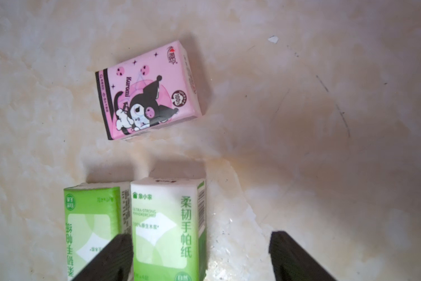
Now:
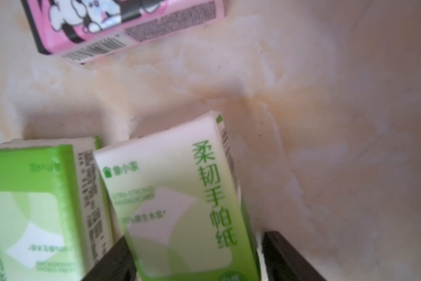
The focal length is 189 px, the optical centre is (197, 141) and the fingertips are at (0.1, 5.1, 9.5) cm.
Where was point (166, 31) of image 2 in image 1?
[172, 124]
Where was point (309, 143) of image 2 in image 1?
[256, 184]
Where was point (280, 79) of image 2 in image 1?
[235, 147]
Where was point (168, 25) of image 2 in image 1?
[172, 123]
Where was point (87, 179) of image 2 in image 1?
[125, 207]
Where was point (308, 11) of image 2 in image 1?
[247, 111]
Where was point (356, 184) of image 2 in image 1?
[287, 210]
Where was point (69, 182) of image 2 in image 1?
[117, 208]
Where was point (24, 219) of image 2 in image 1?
[90, 230]
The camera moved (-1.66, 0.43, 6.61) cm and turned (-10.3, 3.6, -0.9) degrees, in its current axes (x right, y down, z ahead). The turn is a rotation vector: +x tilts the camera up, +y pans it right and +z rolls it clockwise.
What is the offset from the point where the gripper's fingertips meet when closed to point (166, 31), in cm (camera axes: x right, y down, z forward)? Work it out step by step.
In image 1: (172, 124)
Lens distortion: small, but non-square pixels can throw off triangulation
Depth ≈ 8.3 cm
Right of the camera ≈ -1.4 cm
Down from the camera ≈ -4.5 cm
From the fingertips = (right, down, depth) - fingertips = (-1.4, -4.5, 8.3) - (0.1, 5.1, 9.5) = (-1.5, -9.6, -1.2) cm
Between the fingers? no
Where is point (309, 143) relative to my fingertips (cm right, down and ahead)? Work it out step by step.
In image 1: (256, 184)
Lens distortion: small
Without the rotation = (256, 184) rotated by (10.3, -3.6, 0.9) degrees = (242, 150)
Disparity in x = 242 - 309 = -67 px
Pixels from centre = 242 - 197 = 45 px
Depth = (focal length · move right - pixels from centre · move ahead) / disparity = (189 · (-1.66) - 45 · 6.61) / (-67) = (-313.74 - 297.45) / (-67) = -611.19 / (-67) = 9.1 cm
Right of the camera = (x - centre x) · depth / focal length = (309 - 197) · 9.1 / 189 = 5.4 cm
Down from the camera = (y - centre y) · depth / focal length = (143 - 141) · 9.1 / 189 = 0.1 cm
From the fingertips = (right, down, depth) - fingertips = (5.4, 0.1, 9.1) - (0.1, 5.1, 9.5) = (5.3, -5.0, -0.4) cm
Between the fingers? no
